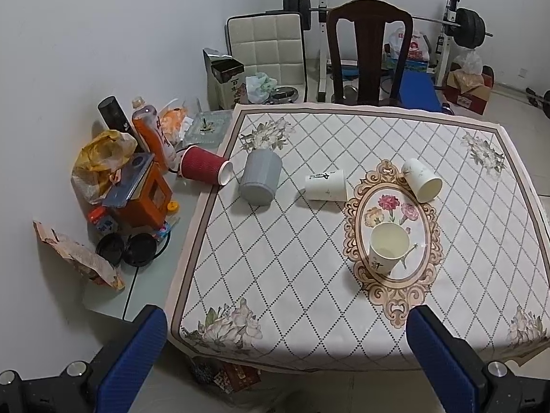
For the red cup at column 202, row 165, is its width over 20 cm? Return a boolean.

False

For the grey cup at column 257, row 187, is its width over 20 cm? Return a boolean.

False

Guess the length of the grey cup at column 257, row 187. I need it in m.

0.128 m.

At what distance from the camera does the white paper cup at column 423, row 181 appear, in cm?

Around 57.4 cm.

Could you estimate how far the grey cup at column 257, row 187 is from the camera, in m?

I'd estimate 0.602 m.

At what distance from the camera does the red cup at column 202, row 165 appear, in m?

Approximately 0.659 m.

